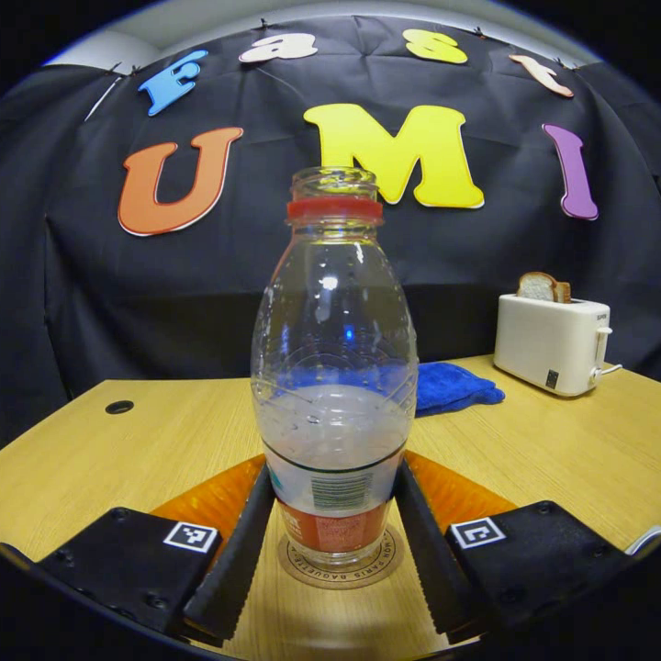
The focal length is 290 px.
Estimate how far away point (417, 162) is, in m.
0.465
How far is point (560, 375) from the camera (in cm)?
32.3
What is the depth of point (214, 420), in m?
0.354
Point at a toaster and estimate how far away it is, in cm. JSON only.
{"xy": [553, 333], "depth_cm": 32.8}
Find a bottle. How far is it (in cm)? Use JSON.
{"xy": [332, 379], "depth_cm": 8.5}
